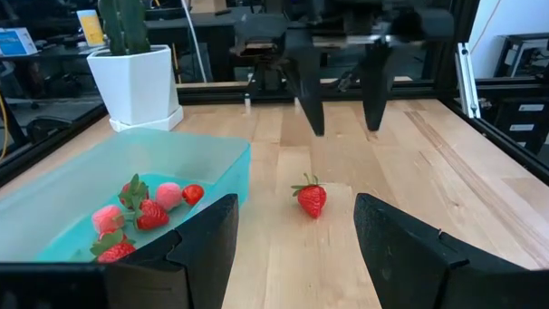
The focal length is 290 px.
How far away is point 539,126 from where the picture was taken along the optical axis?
646 mm

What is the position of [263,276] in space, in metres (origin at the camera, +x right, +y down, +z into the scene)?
(-0.010, 0.110, 0.261)

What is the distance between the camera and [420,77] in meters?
0.672

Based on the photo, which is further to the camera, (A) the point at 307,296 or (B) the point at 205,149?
(B) the point at 205,149

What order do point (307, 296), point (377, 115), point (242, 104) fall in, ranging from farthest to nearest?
point (242, 104), point (377, 115), point (307, 296)

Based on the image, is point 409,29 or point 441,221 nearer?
point 409,29

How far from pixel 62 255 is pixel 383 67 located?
0.363 m

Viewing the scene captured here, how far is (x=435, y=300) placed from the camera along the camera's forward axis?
61 millimetres

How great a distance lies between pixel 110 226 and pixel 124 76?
0.271 meters

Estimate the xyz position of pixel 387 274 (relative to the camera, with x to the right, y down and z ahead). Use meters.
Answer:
(0.031, 0.033, 0.081)

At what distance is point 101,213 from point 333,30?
0.296 meters

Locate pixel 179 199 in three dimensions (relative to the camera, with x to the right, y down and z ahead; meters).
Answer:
(-0.112, 0.054, 0.345)

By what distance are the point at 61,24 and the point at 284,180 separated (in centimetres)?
367.1

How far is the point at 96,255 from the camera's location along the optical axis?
260 millimetres

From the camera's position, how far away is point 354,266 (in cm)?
26.7

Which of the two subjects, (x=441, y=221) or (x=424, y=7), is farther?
(x=441, y=221)

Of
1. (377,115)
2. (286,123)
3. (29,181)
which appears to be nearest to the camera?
(377,115)

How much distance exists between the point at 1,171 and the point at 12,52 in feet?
6.294

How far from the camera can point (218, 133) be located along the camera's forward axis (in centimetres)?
52.9

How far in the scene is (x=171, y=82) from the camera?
0.533m

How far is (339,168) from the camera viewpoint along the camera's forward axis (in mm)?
412

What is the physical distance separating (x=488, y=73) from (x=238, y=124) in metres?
3.528

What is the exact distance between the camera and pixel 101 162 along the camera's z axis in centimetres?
36.0
